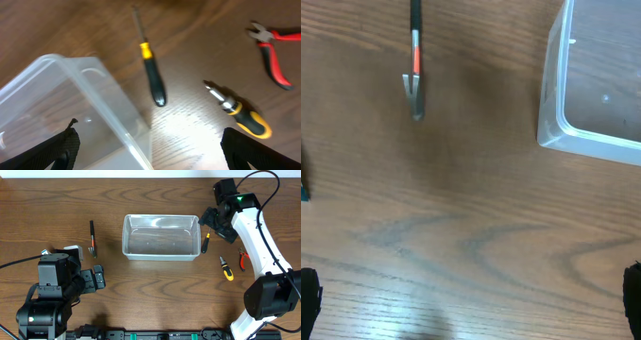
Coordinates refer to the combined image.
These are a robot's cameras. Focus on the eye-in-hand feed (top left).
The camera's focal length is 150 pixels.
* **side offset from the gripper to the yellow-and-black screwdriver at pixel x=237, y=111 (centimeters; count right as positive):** 12.7
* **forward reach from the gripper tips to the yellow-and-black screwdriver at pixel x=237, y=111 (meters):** 0.112
